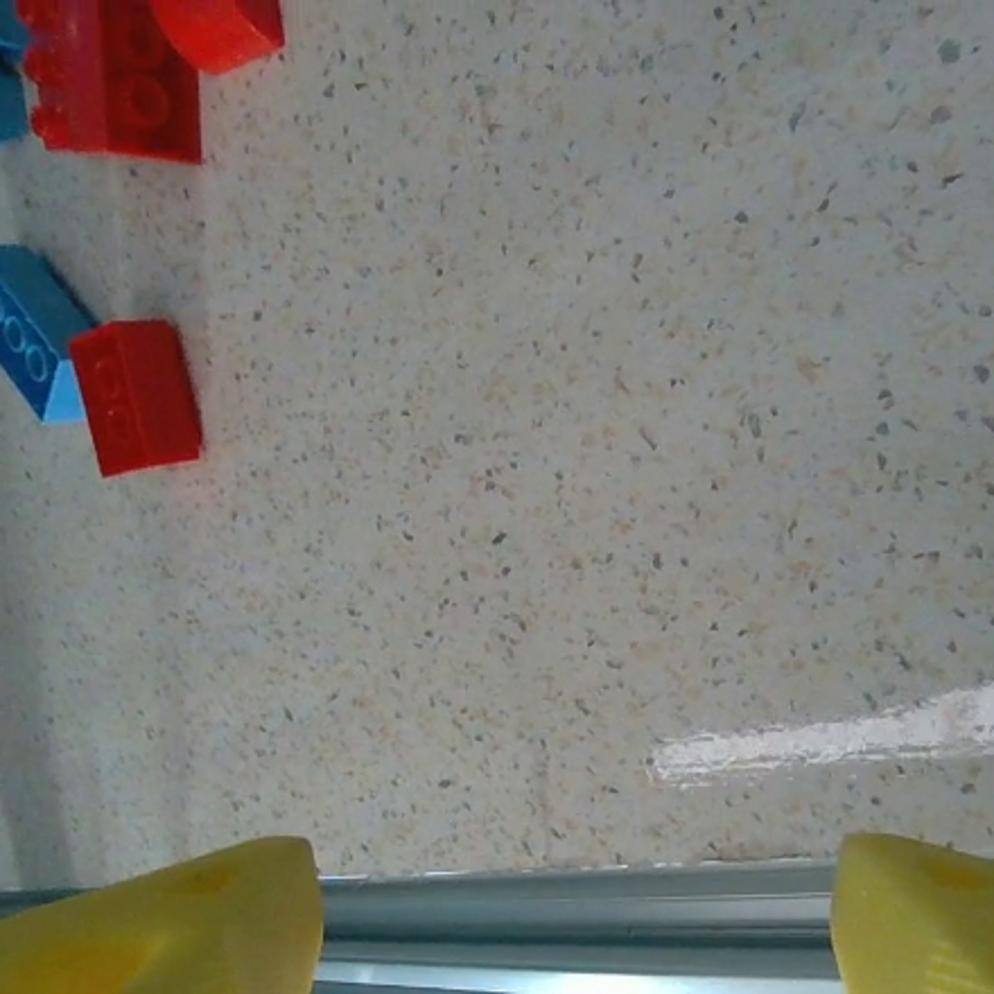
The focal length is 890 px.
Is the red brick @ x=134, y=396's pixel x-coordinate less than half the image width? yes
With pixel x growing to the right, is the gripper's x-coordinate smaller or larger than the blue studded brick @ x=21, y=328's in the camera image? larger
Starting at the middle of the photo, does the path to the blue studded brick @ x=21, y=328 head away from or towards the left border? towards
